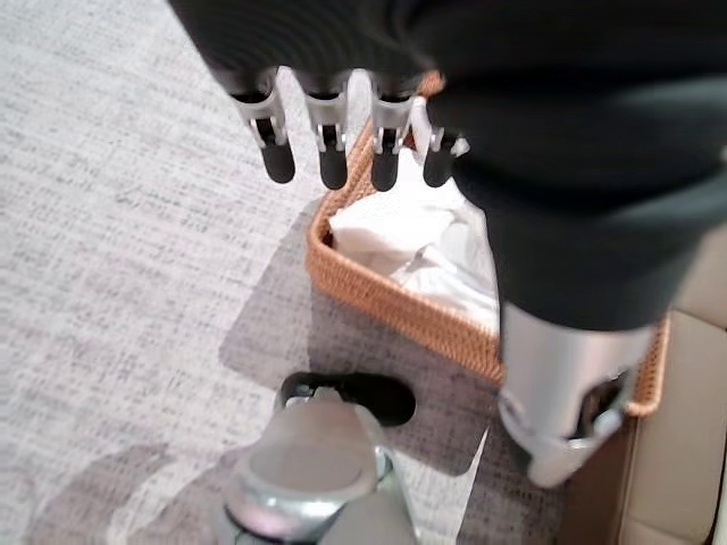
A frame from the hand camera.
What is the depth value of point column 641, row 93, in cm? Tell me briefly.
Around 6.4 centimetres.
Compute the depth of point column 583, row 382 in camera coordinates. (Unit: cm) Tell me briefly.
It's about 13.2 centimetres away.
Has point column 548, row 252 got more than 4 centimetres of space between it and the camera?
Yes.
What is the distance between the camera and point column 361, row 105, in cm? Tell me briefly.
67.2 centimetres, roughly.
